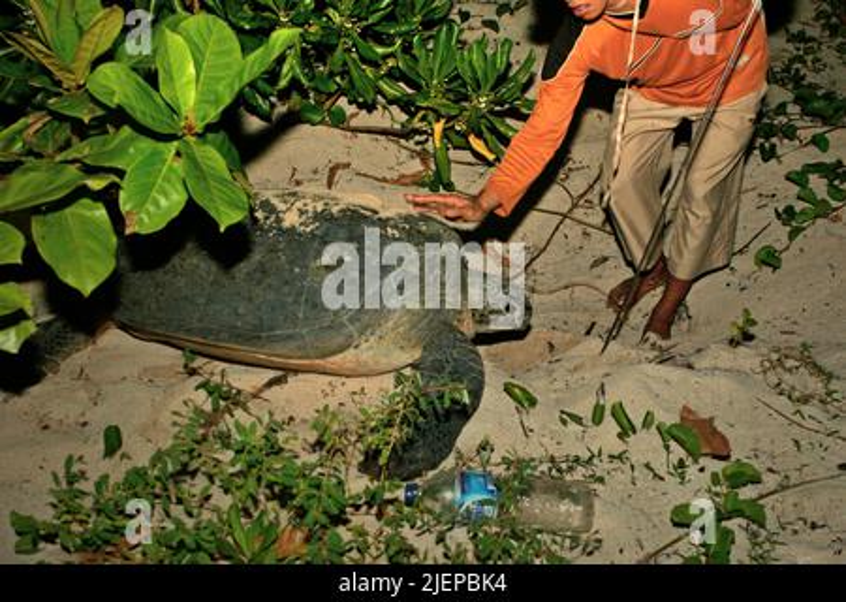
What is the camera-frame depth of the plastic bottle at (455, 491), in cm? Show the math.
Edge pixels: (402, 489), (498, 497)
Real size parallel to the image plane ≈ 26.7 cm
Size in the image = √((498 - 402)² + (497 - 489)²) = 96 px
Focal length ≈ 690 px
Depth = focal length · real size / size in the image = 690 · 26.7 / 96 = 191.9 cm
